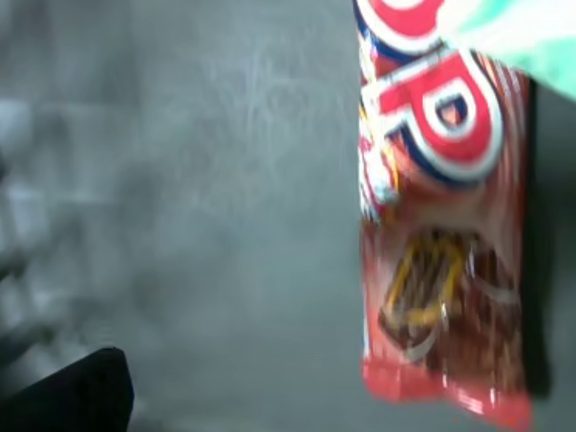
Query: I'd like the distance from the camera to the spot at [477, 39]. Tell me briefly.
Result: I'd estimate 10.2 centimeters.
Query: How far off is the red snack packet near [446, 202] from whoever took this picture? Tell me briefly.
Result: I'd estimate 12.2 centimeters.
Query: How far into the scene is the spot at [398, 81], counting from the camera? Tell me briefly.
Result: Approximately 11.5 centimeters.
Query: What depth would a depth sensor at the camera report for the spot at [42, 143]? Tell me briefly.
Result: Close to 18.3 centimeters.
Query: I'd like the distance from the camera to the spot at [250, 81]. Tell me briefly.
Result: 14.8 centimeters from the camera.
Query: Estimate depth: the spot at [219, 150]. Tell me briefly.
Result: About 16.0 centimeters.
